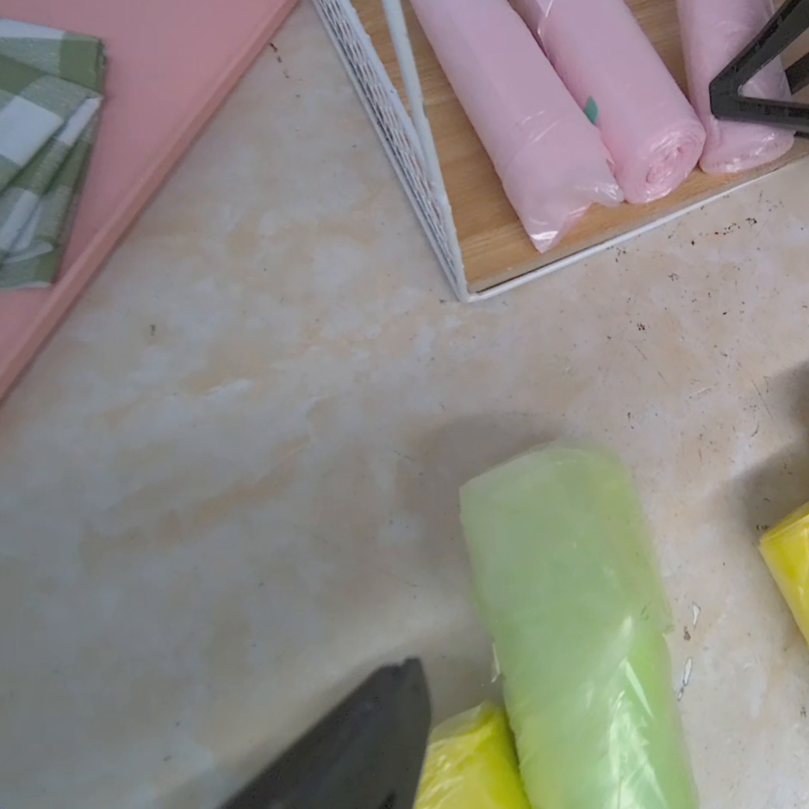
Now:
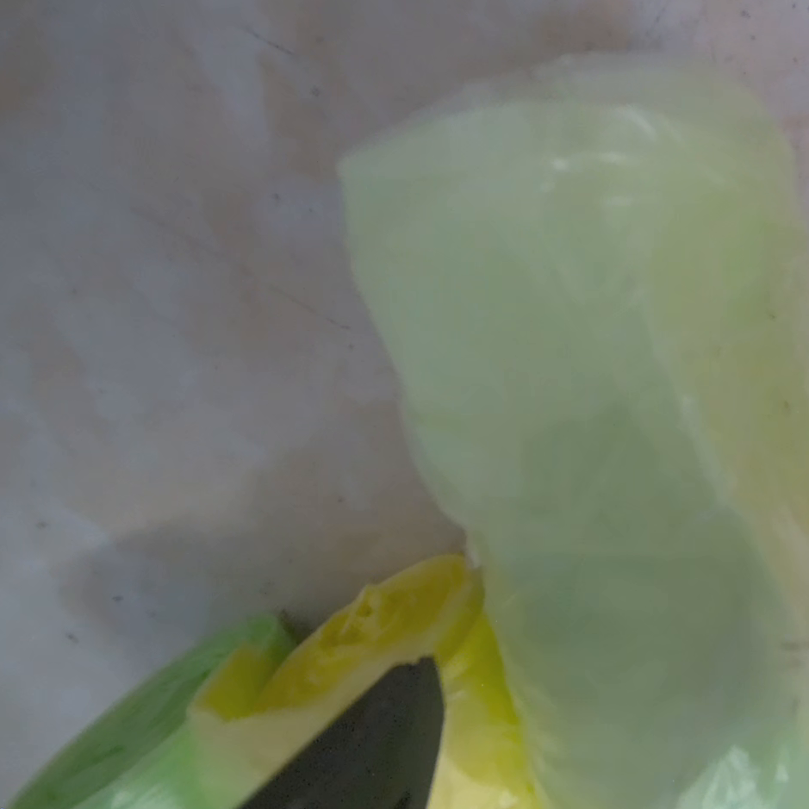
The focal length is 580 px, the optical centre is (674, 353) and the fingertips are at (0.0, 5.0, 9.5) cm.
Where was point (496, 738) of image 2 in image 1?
[505, 779]
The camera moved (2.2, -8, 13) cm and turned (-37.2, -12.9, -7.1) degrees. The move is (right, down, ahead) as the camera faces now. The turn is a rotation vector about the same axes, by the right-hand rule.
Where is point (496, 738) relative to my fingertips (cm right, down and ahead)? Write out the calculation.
Match in image 1: (505, 779)
Lens distortion: small
With the camera's turn undone = (505, 779) rotated by (37.2, 12.9, 7.1) degrees = (643, 327)
Shift in y = 327 - 738 = -411 px
Pixels from centre = 327 - 353 = -26 px
Depth = (focal length · move down - pixels from centre · move ahead) / shift = (580 · (-8) - (-26) · 13) / (-411) = (-4640 - (-338)) / (-411) = -4302 / (-411) = 10.5 cm
Right of the camera ≈ -3.2 cm
Down from the camera ≈ 6.5 cm
From the fingertips = (right, down, depth) - fingertips = (-3.2, 6.5, 10.5) - (0.0, 5.0, 9.5) = (-3.2, 1.5, 1.0) cm
Would the fingertips close on that exact spot? maybe
